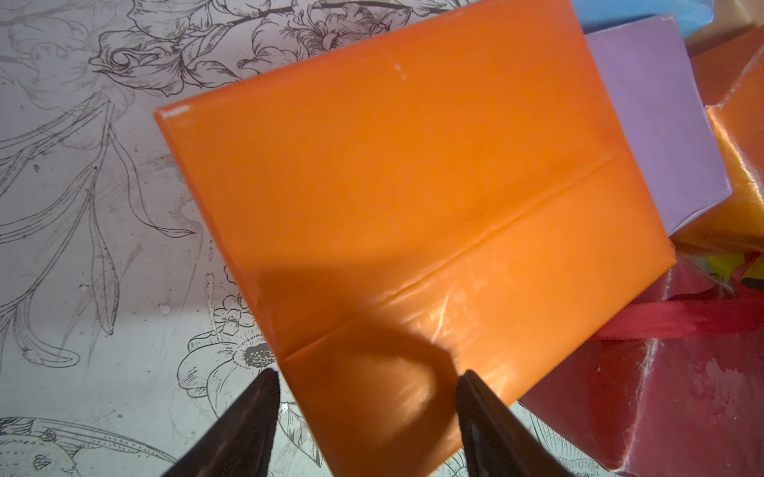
The orange box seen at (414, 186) — how far ahead of the fingertips along the approach axis? In metres, please.
0.029
The orange box is the target. How far do I shift sideways and vertically to align? In metres, please. Use signs: + is right and down.
[+0.016, -0.059]
